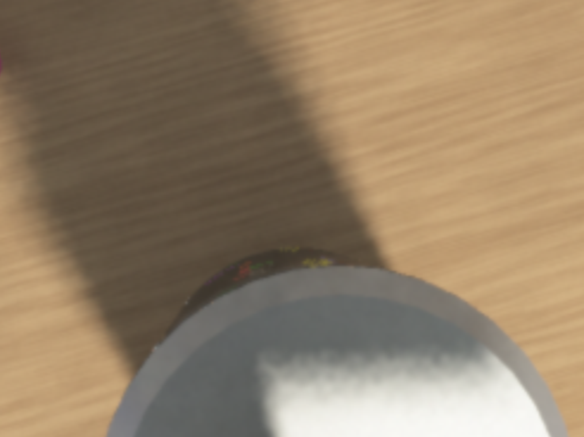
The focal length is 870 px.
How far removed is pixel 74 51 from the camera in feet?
0.768

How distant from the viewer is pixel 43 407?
23.3 cm

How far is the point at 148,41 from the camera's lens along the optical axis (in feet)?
0.772

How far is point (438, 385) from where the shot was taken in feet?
0.420

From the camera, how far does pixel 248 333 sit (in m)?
0.127
